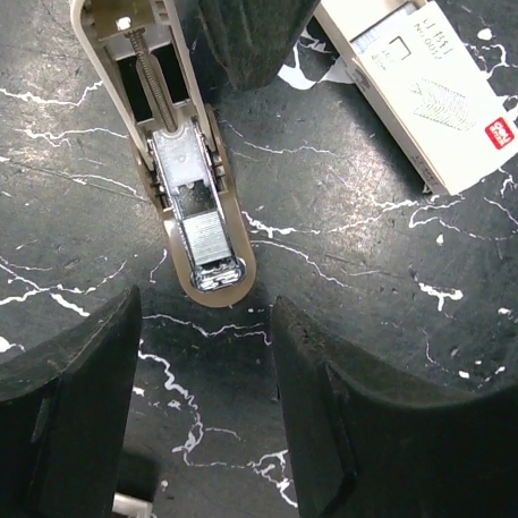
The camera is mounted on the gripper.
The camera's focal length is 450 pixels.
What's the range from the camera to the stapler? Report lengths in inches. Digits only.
3.7
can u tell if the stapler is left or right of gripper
left
